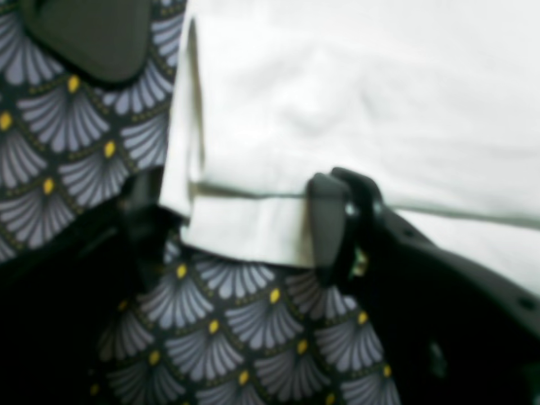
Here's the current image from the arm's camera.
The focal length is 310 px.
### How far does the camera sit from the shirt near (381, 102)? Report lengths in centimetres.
12 centimetres.

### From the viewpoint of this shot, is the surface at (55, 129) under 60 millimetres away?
No.

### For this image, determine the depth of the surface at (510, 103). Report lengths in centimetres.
13 centimetres.

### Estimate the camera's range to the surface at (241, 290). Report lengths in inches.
5 inches.

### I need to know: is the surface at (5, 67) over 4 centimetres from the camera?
Yes.

